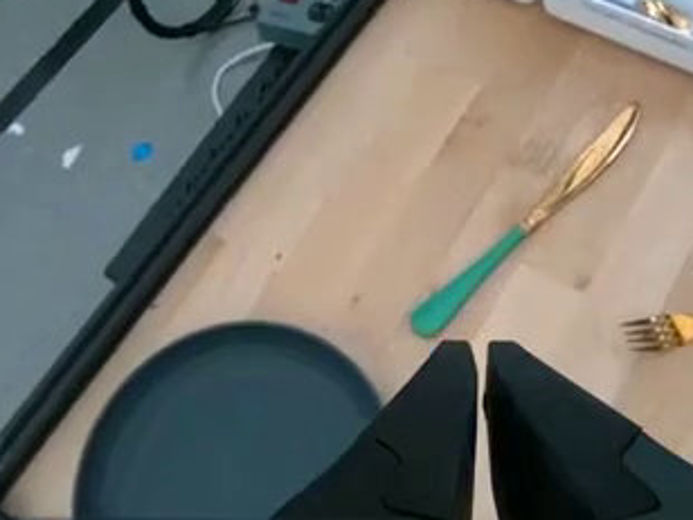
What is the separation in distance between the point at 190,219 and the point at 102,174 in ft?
4.118

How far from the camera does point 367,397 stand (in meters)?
0.447

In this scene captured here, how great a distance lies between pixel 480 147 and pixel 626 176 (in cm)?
10.6

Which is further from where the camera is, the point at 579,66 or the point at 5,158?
the point at 5,158

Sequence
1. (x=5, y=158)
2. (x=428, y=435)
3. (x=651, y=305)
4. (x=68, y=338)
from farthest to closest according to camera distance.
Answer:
(x=5, y=158)
(x=68, y=338)
(x=651, y=305)
(x=428, y=435)

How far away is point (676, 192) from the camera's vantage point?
0.483 metres

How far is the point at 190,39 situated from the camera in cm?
181.6

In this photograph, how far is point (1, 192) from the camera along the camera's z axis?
174.0 cm

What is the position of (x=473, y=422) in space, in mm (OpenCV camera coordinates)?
(14, 18, 81)

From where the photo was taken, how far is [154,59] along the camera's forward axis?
5.950 ft

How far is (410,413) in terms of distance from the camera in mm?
80

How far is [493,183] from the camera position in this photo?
51.3 cm

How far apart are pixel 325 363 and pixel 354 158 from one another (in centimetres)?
16.3

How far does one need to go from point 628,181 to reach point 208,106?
1.364 meters

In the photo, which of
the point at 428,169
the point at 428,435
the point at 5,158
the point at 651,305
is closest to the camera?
the point at 428,435

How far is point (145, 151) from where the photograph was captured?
1.705 meters

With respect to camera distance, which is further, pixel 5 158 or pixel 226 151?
pixel 5 158

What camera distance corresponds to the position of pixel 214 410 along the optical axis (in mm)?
473

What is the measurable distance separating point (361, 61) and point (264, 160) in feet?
0.368

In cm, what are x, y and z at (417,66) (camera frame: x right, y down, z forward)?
(5.6, -15.2, 56.7)

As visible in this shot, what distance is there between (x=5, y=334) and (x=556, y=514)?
5.522 ft

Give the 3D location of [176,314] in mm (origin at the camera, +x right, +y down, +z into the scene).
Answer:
(-117, 37, 522)

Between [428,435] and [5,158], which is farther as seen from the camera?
[5,158]
